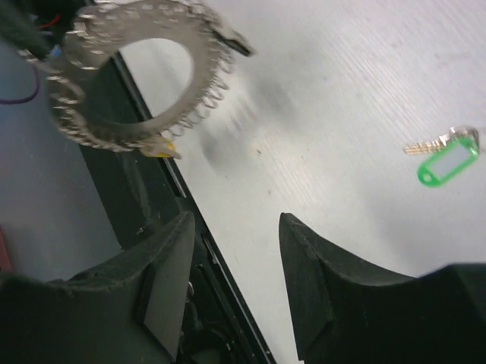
- width across the green tag at (x=449, y=161): 0.9 inches.
